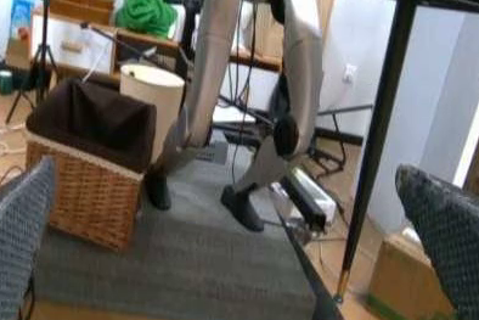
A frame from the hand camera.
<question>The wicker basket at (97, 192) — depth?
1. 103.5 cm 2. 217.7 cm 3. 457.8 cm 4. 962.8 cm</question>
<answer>1. 103.5 cm</answer>
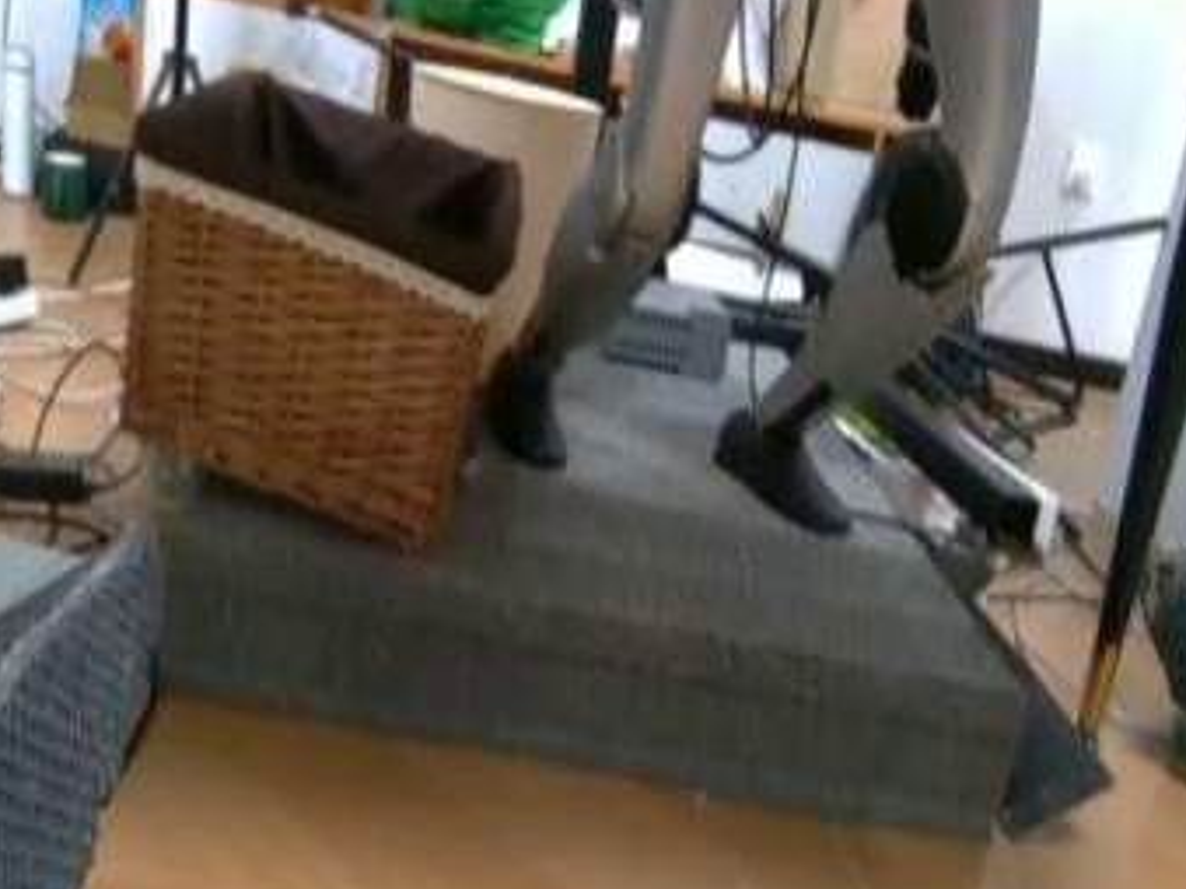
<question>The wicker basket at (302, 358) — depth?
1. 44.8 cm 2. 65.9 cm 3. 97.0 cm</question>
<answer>3. 97.0 cm</answer>
